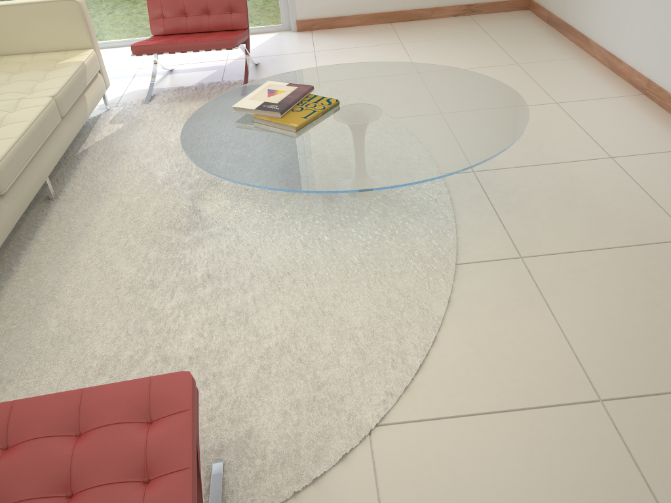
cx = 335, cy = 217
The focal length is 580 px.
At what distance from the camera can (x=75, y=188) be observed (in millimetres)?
3027

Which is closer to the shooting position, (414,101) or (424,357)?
(424,357)

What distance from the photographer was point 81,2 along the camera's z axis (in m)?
3.49

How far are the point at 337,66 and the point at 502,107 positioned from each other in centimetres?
98

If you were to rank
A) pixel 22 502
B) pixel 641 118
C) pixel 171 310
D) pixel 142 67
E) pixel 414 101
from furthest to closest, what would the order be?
1. pixel 142 67
2. pixel 641 118
3. pixel 414 101
4. pixel 171 310
5. pixel 22 502

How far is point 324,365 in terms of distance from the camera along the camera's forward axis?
1.92 metres

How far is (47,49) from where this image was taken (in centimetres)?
360

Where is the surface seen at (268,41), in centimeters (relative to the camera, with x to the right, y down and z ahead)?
(-57, -149, 492)

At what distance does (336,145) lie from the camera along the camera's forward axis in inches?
92.6

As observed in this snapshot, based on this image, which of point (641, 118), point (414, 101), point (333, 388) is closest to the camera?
point (333, 388)

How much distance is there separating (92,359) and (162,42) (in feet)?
7.81

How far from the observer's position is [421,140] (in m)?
2.34

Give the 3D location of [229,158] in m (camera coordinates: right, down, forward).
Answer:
(-0.43, -0.24, 2.33)

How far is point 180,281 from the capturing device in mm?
2327

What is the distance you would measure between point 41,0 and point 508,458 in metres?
3.49

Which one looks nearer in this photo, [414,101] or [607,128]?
[414,101]

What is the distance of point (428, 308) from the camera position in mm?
2099

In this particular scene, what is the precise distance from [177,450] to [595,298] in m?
1.54

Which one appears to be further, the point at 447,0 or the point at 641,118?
the point at 447,0

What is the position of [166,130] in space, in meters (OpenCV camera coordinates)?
(-1.04, -0.54, 3.56)

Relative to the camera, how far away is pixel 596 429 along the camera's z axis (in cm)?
165

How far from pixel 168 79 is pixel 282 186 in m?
2.62

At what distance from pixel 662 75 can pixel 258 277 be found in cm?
261
